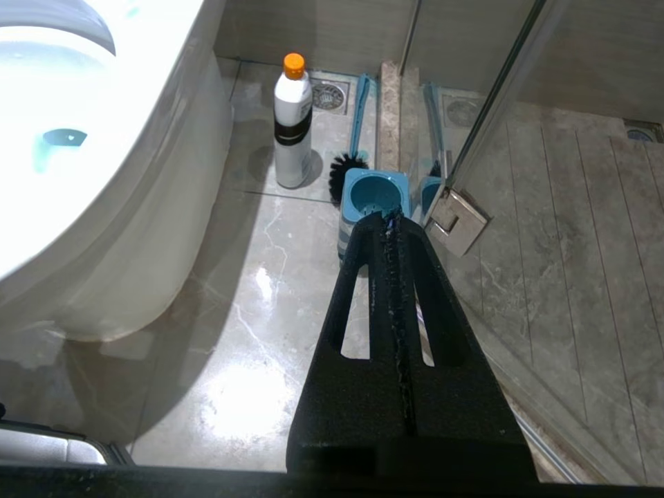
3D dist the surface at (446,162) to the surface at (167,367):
0.520 metres
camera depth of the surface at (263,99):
0.954 metres
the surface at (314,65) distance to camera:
0.994 metres
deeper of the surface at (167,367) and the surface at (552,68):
the surface at (167,367)
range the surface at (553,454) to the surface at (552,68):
0.553 metres
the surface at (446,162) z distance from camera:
0.525 metres
